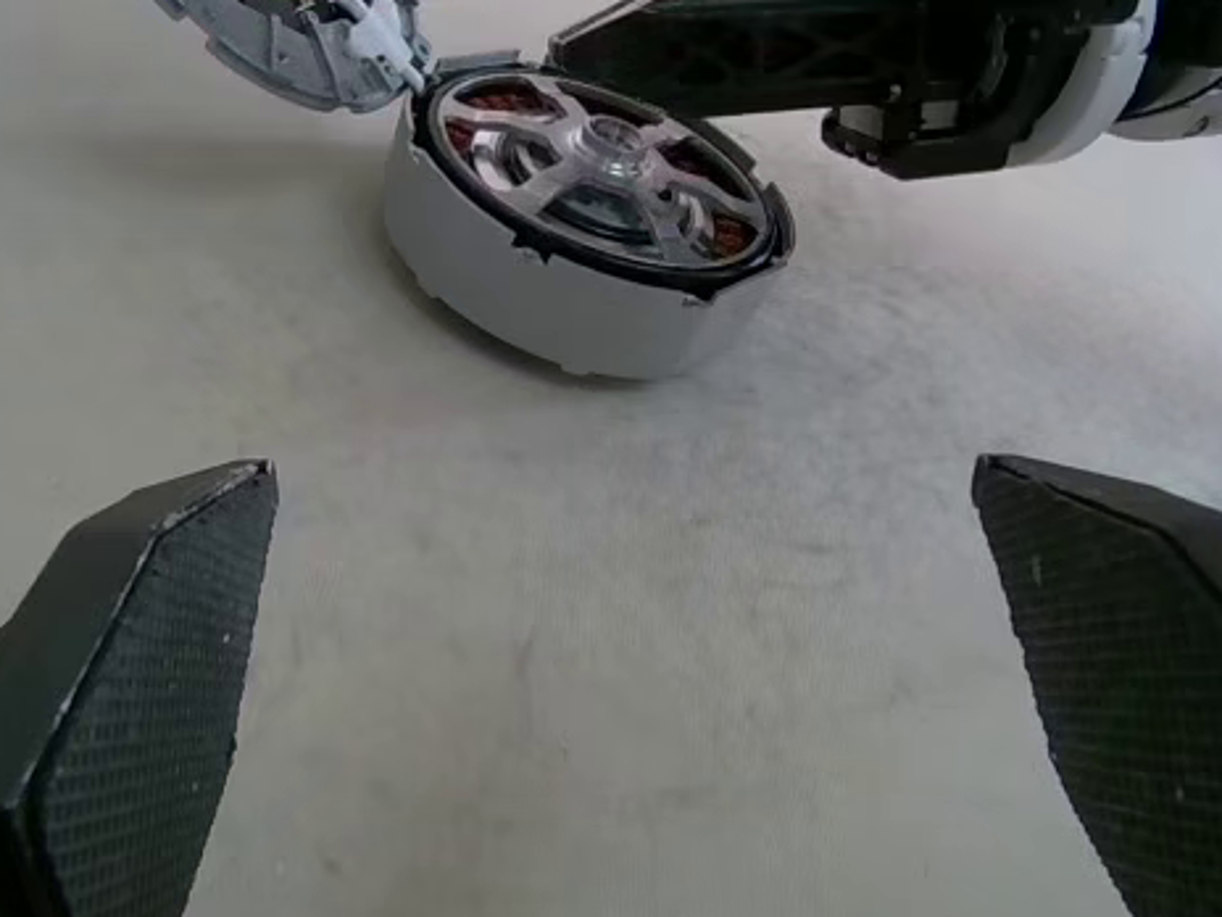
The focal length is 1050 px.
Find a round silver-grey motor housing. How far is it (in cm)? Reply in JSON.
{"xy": [601, 233], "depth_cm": 20.2}
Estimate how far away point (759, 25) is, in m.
0.211
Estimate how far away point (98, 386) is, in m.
0.167
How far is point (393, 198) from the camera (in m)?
0.214
